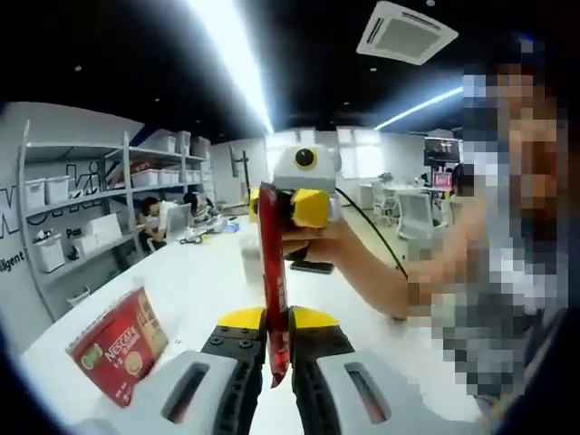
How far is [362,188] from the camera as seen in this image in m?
4.646

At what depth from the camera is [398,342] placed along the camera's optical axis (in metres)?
0.288

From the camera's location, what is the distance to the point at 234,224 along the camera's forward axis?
4.516 ft

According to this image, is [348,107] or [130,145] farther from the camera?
[348,107]

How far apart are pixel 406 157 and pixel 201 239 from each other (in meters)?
5.742

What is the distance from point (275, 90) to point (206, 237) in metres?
2.691

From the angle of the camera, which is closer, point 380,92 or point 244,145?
point 380,92

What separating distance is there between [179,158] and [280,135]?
113.47 inches

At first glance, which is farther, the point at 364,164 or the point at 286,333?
the point at 364,164

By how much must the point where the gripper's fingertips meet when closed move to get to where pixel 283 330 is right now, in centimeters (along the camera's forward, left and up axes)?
(-2.4, -0.2, -1.6)

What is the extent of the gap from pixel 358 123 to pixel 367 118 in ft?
1.537

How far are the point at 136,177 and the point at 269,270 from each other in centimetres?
296.0

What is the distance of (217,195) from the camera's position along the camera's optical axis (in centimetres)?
488.0

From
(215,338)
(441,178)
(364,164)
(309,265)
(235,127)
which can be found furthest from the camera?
(364,164)

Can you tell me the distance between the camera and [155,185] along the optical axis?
7.578 ft

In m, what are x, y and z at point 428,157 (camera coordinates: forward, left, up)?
(2.009, -2.031, 0.866)

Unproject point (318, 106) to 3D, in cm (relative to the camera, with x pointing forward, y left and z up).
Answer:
(342.4, -72.7, 232.6)

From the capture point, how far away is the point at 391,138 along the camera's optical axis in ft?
15.005

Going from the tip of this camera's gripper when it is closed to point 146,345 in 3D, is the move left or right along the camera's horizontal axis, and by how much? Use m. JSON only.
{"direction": "left", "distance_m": 0.285}

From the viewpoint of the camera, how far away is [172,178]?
2.793 m

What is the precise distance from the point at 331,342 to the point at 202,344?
1.384 feet

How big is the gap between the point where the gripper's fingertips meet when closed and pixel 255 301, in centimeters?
45.4

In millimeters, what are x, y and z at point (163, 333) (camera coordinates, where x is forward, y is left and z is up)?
(325, 283, -271)

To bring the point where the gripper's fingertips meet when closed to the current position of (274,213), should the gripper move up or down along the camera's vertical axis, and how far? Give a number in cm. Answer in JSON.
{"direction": "up", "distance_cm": 5.4}

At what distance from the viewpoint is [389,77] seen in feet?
6.322

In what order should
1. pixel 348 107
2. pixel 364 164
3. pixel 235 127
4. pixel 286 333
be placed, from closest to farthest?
pixel 286 333, pixel 348 107, pixel 235 127, pixel 364 164

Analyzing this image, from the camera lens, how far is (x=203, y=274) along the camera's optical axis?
0.714 metres
